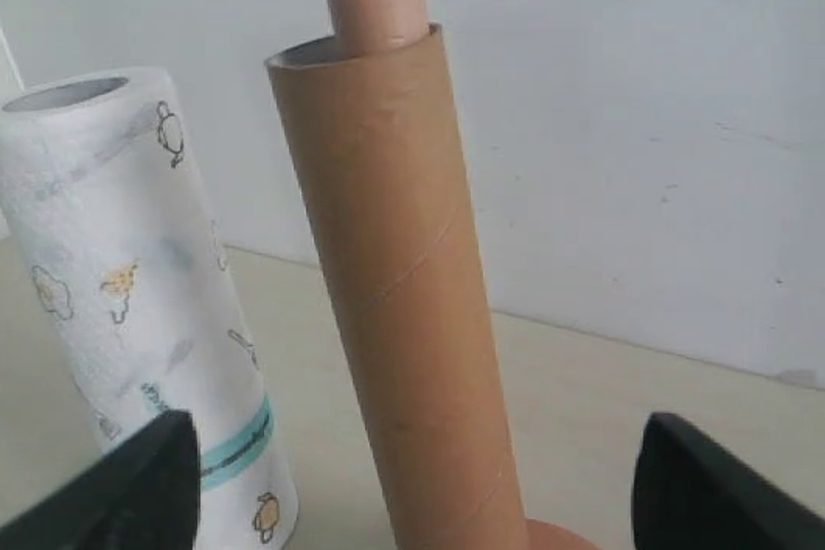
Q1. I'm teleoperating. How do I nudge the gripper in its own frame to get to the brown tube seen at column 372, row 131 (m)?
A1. Left: 0.012 m, up: 0.035 m, forward: 0.094 m

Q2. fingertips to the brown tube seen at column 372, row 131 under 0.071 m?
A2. No

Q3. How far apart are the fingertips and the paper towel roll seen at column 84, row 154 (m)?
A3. 0.231 m

